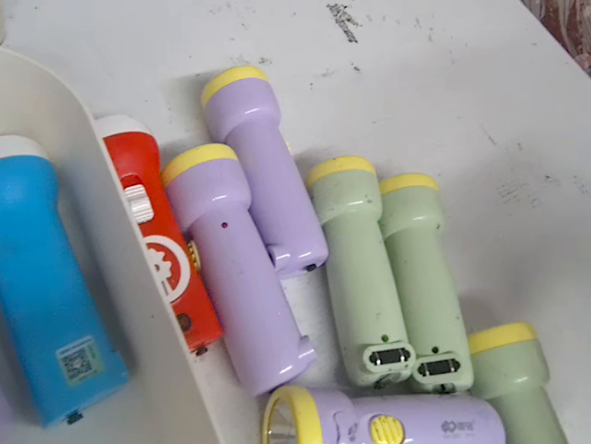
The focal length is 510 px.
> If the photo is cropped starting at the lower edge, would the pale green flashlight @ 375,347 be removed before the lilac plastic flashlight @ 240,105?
yes
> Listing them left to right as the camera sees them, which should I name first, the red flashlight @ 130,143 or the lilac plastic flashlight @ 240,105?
the red flashlight
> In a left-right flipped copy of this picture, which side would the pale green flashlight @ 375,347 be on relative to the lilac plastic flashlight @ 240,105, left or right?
left
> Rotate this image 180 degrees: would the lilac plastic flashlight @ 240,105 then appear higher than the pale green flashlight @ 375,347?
no
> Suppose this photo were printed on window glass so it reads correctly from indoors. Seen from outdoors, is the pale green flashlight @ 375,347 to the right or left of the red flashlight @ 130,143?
left
